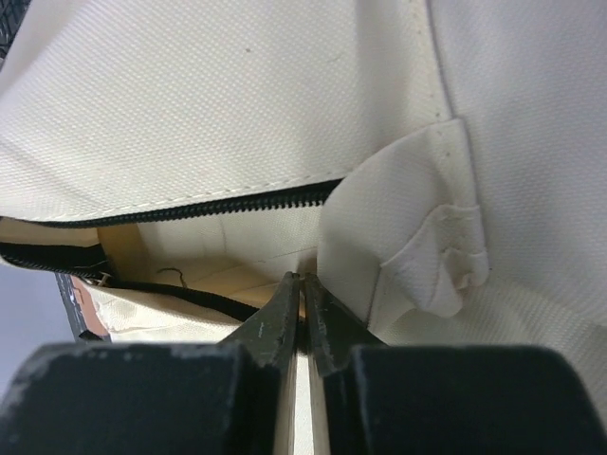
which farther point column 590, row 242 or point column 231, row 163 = point column 231, row 163
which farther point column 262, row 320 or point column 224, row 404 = point column 262, row 320
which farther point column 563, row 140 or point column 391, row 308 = point column 391, row 308
